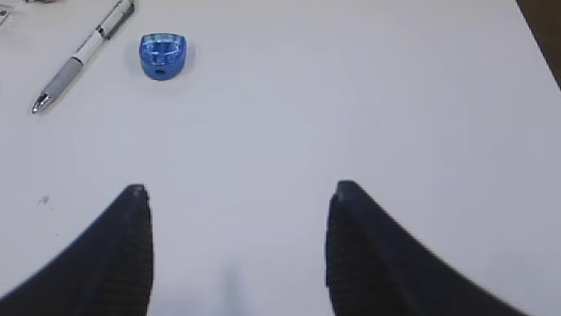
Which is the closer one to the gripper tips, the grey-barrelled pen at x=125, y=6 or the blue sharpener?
The blue sharpener
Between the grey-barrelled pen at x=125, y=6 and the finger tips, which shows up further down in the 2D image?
The finger tips
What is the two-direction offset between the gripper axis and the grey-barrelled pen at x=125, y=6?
9.2 cm left, 5.4 cm down
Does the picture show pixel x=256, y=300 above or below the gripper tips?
Below
